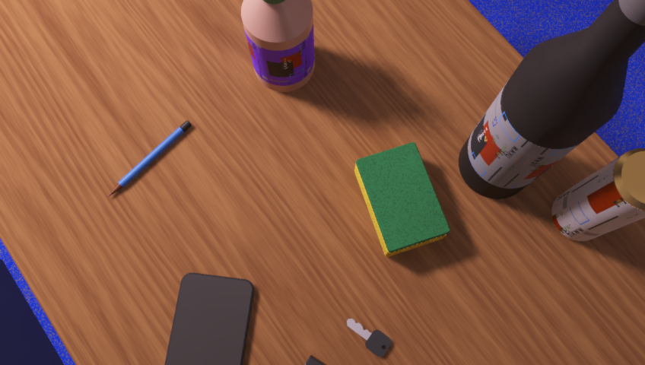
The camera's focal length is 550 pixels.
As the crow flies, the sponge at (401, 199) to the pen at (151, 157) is 0.26 m.
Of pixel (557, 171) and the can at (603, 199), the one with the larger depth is pixel (557, 171).
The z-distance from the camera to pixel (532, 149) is 0.44 m.
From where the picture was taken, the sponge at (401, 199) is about 0.54 m away.
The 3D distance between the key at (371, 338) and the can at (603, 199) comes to 0.24 m.
